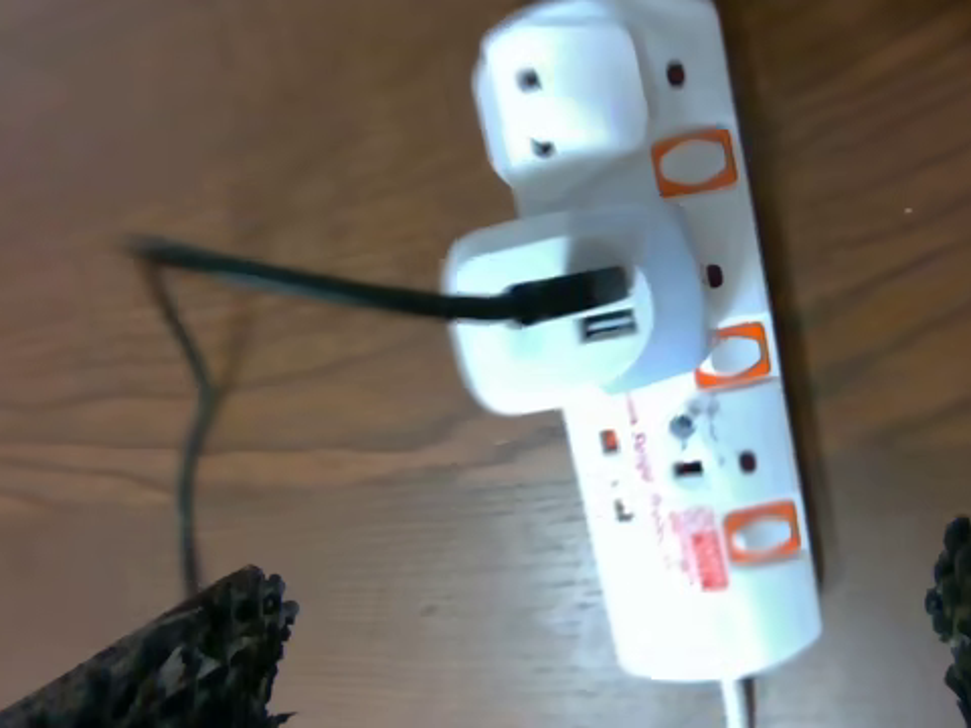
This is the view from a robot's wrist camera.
How far must the jaws travel forward to reach the level of the socket at pixel (719,504) (m)? Leave out the unit. Answer: 0.086
Sideways distance, fingertips to the socket at pixel (719,504) (m)? Answer: 0.040 to the right
